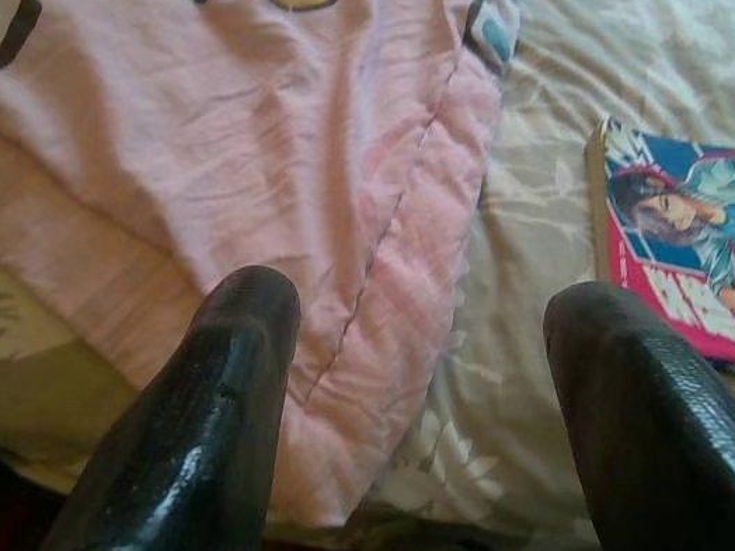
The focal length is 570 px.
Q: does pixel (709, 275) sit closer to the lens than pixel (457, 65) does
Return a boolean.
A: true
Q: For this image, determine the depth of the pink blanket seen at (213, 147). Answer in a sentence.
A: The pink blanket seen at (213, 147) sits about 29.3 centimeters away.
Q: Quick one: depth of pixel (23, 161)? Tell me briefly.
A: Looks like 27.5 centimeters.
